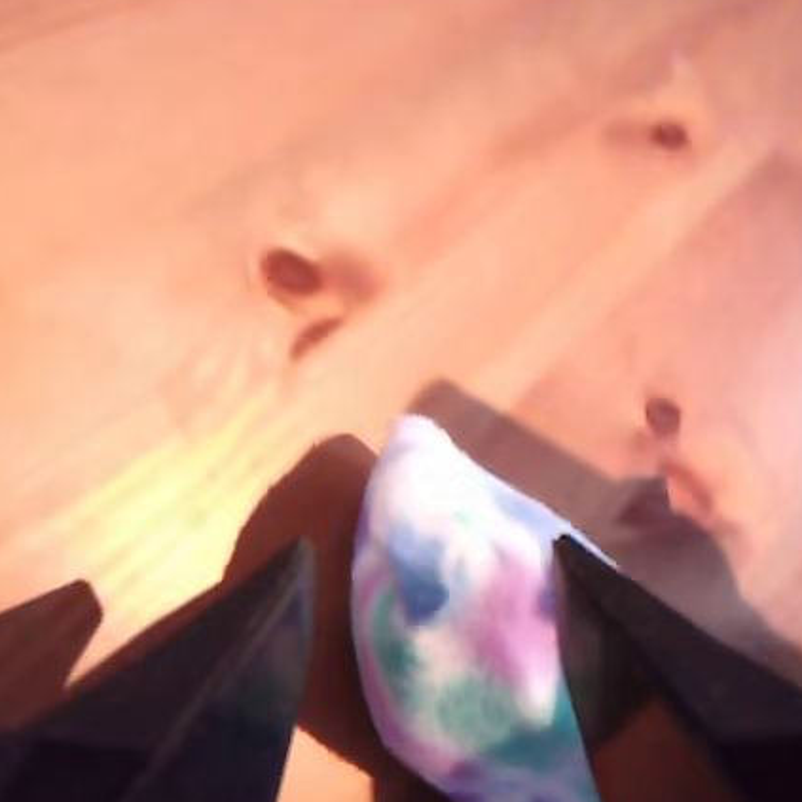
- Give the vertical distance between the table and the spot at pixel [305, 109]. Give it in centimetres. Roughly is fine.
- Its height is 0 centimetres.
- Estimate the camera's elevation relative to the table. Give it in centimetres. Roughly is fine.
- It's 19 centimetres up.
